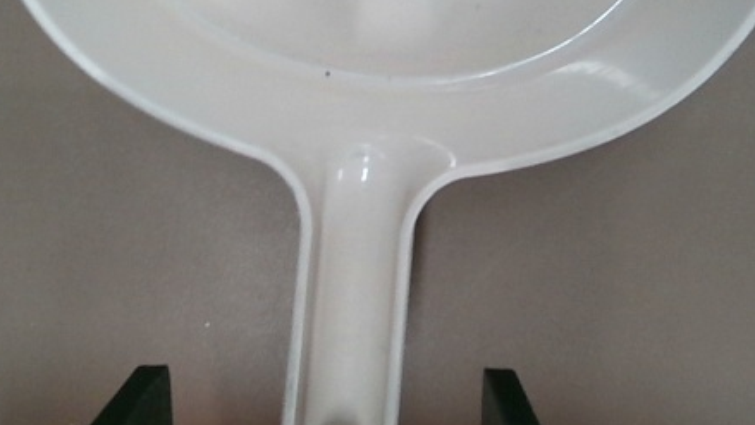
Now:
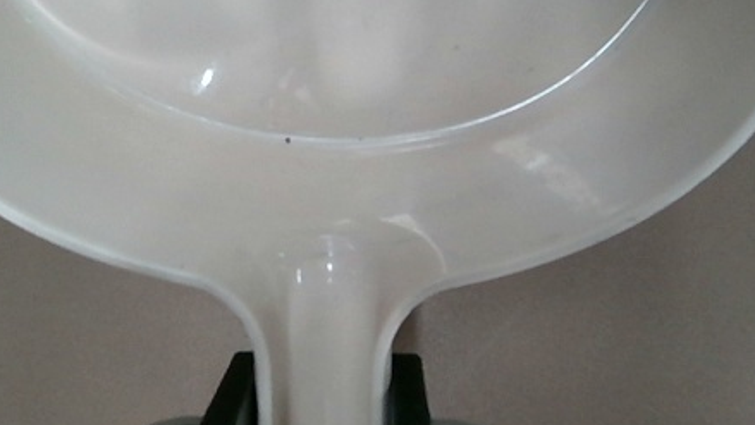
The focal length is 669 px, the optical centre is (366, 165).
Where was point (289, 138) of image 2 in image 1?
[329, 72]
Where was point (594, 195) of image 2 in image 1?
[585, 123]
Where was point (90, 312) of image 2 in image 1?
[134, 213]
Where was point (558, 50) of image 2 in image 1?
[564, 18]
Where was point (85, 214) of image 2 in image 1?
[172, 96]
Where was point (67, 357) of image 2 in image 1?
[108, 253]
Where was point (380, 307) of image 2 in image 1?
[406, 195]
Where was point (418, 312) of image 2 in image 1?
[421, 241]
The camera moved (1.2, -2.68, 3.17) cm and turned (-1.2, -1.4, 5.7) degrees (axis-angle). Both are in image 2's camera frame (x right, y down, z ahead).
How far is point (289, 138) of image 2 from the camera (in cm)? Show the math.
Same point in image 1: (329, 72)
Lens distortion: small
With the camera's turn undone = (329, 72) rotated by (1.2, 1.4, -5.7) degrees = (335, 61)
Parallax in y = 61 - 138 = -77 px
Pixels from centre = 61 - 165 = -104 px
Depth = (focal length * move down - pixels from centre * move ahead) / parallax = (669 * (-2.68) - (-104) * 3.17) / (-77) = (-1792.92 - (-329.68)) / (-77) = -1463.24 / (-77) = 19.0 cm
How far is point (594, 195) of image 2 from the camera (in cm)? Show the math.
Same point in image 1: (585, 123)
Lens distortion: small
With the camera's turn undone = (585, 123) rotated by (1.2, 1.4, -5.7) degrees = (598, 86)
Parallax in y = 86 - 195 = -109 px
Pixels from centre = 86 - 165 = -79 px
Depth = (focal length * move down - pixels from centre * move ahead) / parallax = (669 * (-2.68) - (-79) * 3.17) / (-109) = (-1792.92 - (-250.43)) / (-109) = -1542.49 / (-109) = 14.2 cm
